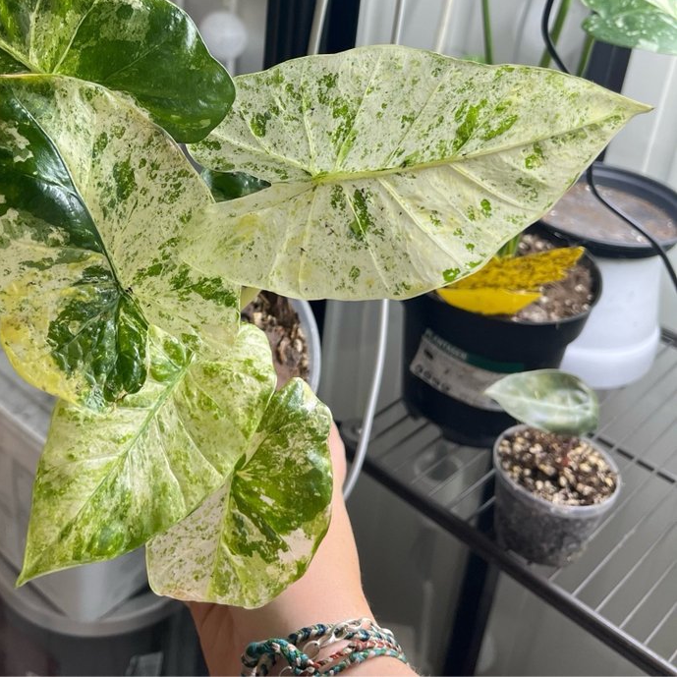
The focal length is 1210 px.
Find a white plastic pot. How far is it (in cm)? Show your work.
Pixel: (619, 325)
Edge pixels: (595, 388), (644, 258)
Apparent span = √((644 - 595)² + (388 - 258)²) = 139 px
True span ≈ 8.7 cm
Depth = focal length × true span / apparent span = 1210 × 8.7 / 139 = 75.7 cm
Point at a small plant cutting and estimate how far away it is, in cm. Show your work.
Pixel: (549, 466)
Edge pixels: (545, 369), (555, 564)
Apparent span = √((555 - 545)² + (564 - 369)²) = 195 px
True span ≈ 11.2 cm
Depth = focal length × true span / apparent span = 1210 × 11.2 / 195 = 69.5 cm
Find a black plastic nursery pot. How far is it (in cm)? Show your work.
Pixel: (475, 361)
Edge pixels: (402, 396), (598, 298)
Apparent span = √((598 - 402)² + (396 - 298)²) = 219 px
True span ≈ 13.2 cm
Depth = focal length × true span / apparent span = 1210 × 13.2 / 219 = 72.9 cm
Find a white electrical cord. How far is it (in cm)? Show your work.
Pixel: (369, 402)
Edge pixels: (346, 498), (387, 300)
Apparent span = √((387 - 346)² + (498 - 300)²) = 202 px
True span ≈ 11.3 cm
Depth = focal length × true span / apparent span = 1210 × 11.3 / 202 = 67.7 cm
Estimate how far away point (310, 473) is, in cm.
48.8
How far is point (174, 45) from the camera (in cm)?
44.3
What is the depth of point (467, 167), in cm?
43.8
